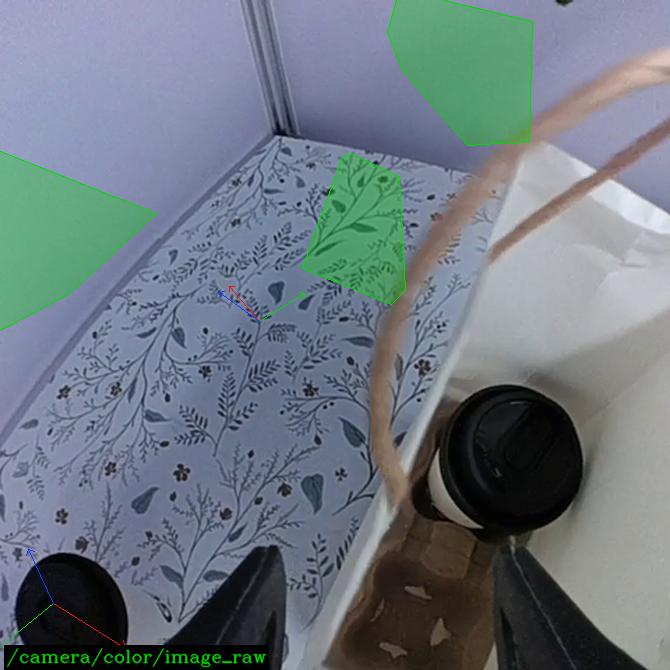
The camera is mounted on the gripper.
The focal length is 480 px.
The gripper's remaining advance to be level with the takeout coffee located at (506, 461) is 12.8cm.
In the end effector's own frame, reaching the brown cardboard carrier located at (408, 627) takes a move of 1.4cm to the right, 23.4cm down and 11.3cm forward.
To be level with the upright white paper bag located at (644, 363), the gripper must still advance 13.8cm.
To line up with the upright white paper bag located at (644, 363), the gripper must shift right.
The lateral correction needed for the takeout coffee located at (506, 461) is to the right.
